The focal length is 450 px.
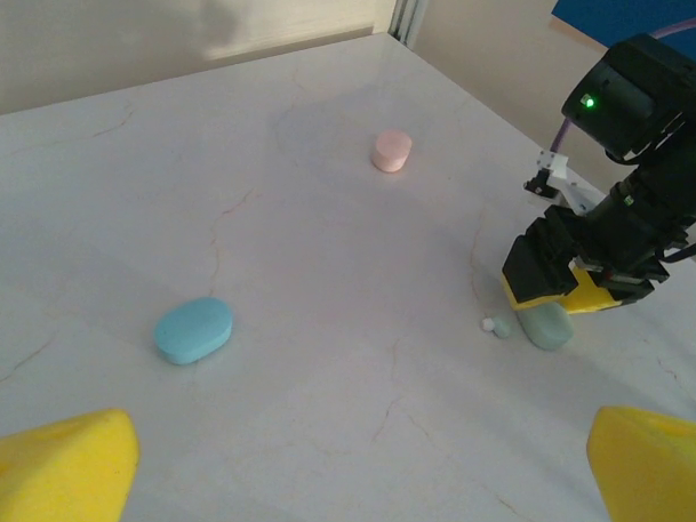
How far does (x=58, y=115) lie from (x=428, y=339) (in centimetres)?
45.2

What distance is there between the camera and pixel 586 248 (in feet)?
1.11

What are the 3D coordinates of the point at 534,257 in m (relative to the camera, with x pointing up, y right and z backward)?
(0.003, 0.155, -0.371)

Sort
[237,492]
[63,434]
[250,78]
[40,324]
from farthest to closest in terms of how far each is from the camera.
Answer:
[250,78], [40,324], [237,492], [63,434]

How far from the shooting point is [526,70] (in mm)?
693

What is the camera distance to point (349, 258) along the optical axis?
0.45 meters

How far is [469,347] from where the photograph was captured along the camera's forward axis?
1.340ft

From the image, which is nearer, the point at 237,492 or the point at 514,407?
the point at 237,492

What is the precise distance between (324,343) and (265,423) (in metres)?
0.08

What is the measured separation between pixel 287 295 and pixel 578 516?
0.29 m

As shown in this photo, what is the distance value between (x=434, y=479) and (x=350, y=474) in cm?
6.4

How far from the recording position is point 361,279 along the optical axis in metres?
0.43

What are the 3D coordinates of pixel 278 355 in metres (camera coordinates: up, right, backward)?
(-0.077, -0.057, -0.367)

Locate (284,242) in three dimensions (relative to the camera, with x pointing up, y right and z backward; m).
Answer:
(0.018, -0.062, -0.441)

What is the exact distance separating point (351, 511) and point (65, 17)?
0.54 meters

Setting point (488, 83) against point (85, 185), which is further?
point (488, 83)

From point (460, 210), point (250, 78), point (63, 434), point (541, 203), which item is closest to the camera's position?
point (63, 434)

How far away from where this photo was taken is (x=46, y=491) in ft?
0.22

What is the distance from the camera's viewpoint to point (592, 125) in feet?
1.05

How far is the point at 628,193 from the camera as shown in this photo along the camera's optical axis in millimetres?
327

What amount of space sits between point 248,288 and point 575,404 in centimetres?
30.9

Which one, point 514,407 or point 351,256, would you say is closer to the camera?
point 514,407

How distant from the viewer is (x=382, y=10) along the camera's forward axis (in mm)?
769
